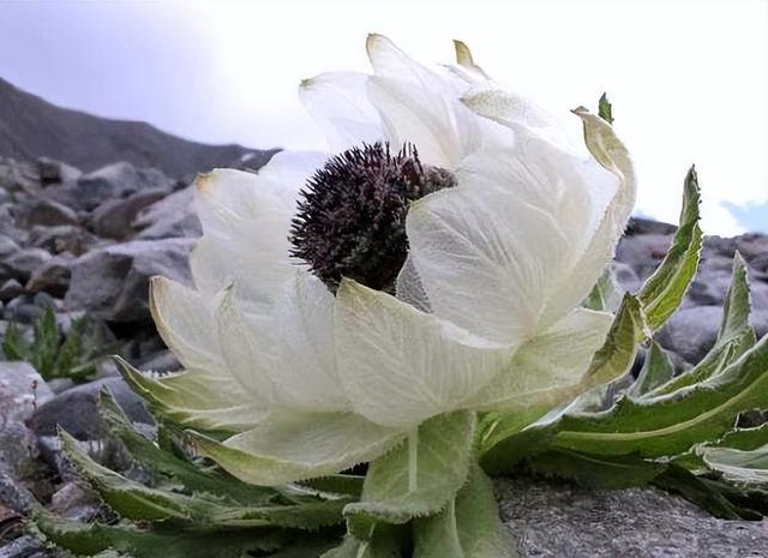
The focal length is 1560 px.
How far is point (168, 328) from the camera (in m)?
0.48
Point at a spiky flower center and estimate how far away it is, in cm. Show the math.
Position in the image: (361, 214)
Opposite edges: (313, 273), (415, 149)
Apparent size = √((415 − 313)² + (273 − 149)²) = 161 px
Actual size ≈ 4.7 cm
Depth = focal length × actual size / apparent size = 1560 × 4.7 / 161 = 45.5 cm
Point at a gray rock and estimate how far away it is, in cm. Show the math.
Position in the image: (125, 277)
Opposite edges: (65, 303), (191, 249)
Apparent size = √((191 − 65)² + (303 − 249)²) = 137 px
Actual size ≈ 14.0 cm
Depth = focal length × actual size / apparent size = 1560 × 14.0 / 137 = 159.4 cm
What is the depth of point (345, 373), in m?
0.42
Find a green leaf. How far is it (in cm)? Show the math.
Position in the image: (545, 427)
Opposite edges: (485, 468), (641, 324)
Apparent size = √((641 − 485)² + (468 − 324)²) = 212 px
Actual size ≈ 6.2 cm
Depth = focal length × actual size / apparent size = 1560 × 6.2 / 212 = 45.6 cm
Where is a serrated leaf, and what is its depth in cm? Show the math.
Position in the image: (199, 502)
Opposite edges: (65, 454), (341, 521)
Apparent size = √((341 − 65)² + (521 − 454)²) = 284 px
Actual size ≈ 8.6 cm
Depth = focal length × actual size / apparent size = 1560 × 8.6 / 284 = 47.2 cm
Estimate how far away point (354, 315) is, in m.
0.41
